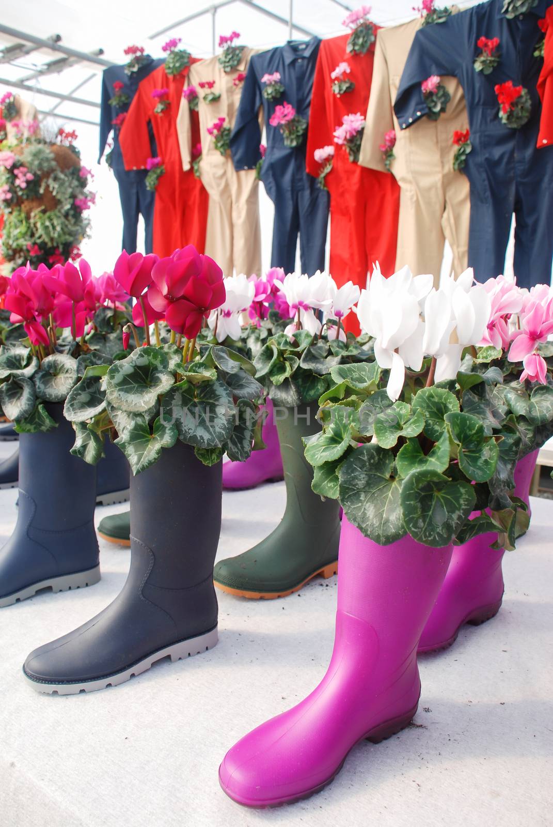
Based on this photo, what's the distance between the beige coverall at (418, 162) and the coverall sleeve at (377, 112), in metres? Leave out the unit. 0.30
Report the depth value at the red coverall at (350, 179). (in metres) Leave out the unit. 4.03
Tell me the actual length of the coverall sleeve at (377, 112). (in metres) Leave out the unit. 0.56
